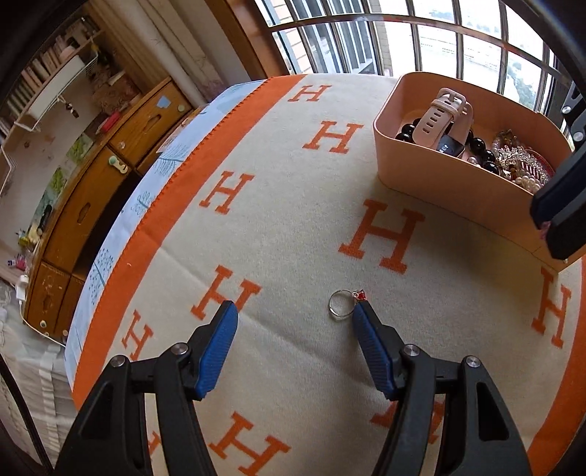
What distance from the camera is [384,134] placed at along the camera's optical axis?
137mm

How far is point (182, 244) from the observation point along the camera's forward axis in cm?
19.6

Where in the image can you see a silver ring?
(339,305)

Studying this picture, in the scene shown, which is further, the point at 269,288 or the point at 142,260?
the point at 142,260

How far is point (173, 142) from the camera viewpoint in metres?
0.324

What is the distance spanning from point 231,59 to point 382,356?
917 millimetres

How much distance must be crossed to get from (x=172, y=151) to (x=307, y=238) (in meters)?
0.298

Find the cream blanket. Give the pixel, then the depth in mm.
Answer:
(293, 205), 171 mm

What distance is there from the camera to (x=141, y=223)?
24.1 cm

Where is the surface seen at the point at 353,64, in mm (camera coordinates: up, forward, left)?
(1252, 1109, -424)

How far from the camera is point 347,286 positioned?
0.431ft

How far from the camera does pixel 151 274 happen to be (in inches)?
7.72

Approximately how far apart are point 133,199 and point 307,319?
33.3 centimetres

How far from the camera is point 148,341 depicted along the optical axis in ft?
0.538

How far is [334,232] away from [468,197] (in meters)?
0.094

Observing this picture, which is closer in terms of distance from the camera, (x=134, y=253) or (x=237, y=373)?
(x=237, y=373)

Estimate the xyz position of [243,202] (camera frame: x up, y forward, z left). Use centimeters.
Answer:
(4.0, 19.0, 4.2)

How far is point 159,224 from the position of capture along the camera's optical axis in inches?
8.83

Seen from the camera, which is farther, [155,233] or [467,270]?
[155,233]
